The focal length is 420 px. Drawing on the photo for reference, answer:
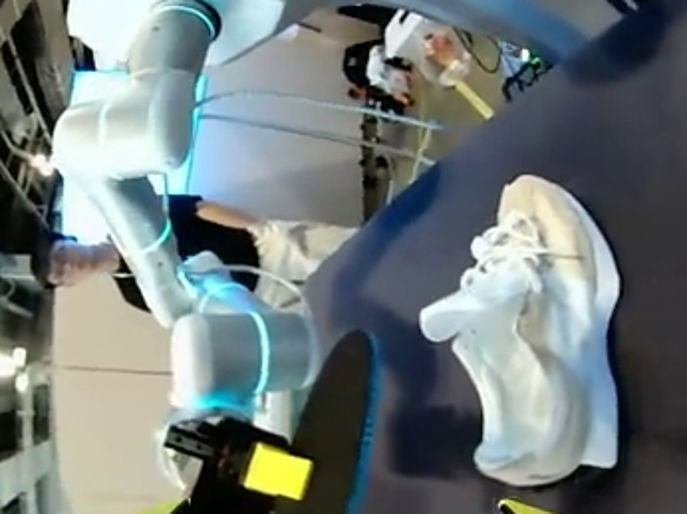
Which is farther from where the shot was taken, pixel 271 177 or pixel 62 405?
pixel 271 177

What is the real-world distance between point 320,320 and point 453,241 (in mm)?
576

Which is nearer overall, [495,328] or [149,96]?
[495,328]

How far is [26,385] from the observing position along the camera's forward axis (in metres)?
4.377

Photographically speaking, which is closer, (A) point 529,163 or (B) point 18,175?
(A) point 529,163

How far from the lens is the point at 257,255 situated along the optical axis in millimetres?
1516

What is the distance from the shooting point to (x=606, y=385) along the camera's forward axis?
0.286 m

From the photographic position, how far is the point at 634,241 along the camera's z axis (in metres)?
0.306

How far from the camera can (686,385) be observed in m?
0.231

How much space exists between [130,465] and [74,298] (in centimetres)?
102.2

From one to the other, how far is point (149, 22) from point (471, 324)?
61.0 centimetres

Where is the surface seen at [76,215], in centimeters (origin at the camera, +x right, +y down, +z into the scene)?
(-133.3, -28.0, 181.9)

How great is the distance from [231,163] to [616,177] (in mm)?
2360

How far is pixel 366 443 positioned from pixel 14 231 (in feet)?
19.517

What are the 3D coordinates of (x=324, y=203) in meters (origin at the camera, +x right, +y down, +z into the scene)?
(-0.117, -0.340, 2.636)

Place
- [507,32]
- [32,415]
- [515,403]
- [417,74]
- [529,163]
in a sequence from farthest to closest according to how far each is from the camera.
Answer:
[32,415] > [417,74] > [507,32] > [529,163] > [515,403]

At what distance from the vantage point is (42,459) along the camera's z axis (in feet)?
13.893

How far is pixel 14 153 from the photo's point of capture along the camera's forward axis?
13.764ft

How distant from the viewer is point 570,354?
27.5 cm

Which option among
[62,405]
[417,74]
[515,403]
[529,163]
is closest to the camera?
[515,403]

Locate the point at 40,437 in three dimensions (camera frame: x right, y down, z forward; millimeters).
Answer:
(-4286, 2245, 4344)

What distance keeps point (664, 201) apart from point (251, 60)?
2873 mm

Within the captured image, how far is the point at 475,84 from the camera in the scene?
6.314ft
